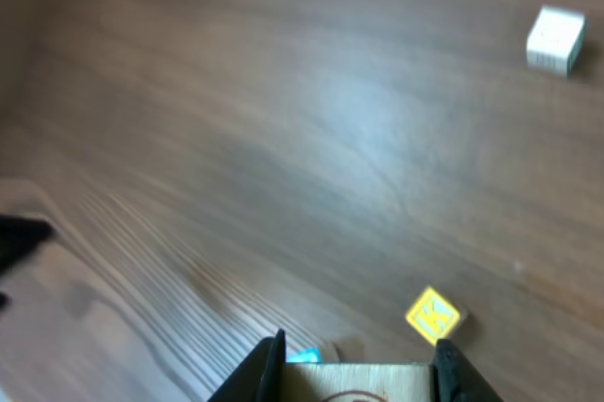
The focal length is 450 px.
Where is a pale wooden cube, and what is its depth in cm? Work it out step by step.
Position in the image: (553, 43)
Edges: (530, 33), (581, 46)
Size in the image = √((581 − 530)² + (46 − 33)²) = 53 px
Physical size ≈ 3.6 cm
Depth = focal length × physical size / size in the image = 450 × 3.6 / 53 = 30.6 cm
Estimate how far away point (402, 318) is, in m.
0.35
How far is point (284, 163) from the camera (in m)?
0.43
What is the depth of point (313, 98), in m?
0.43
